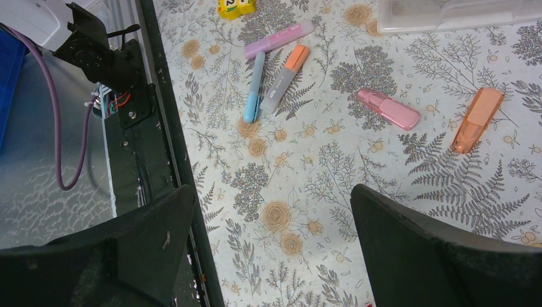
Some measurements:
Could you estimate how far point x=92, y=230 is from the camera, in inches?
Approximately 3.4 inches.
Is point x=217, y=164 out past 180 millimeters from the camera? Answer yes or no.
Yes.
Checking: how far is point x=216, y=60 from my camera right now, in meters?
Approximately 0.492 meters.
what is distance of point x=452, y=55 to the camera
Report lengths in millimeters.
Approximately 359 millimeters.
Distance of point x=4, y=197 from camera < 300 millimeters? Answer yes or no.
No.
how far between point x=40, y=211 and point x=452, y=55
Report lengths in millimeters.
Approximately 751 millimeters.
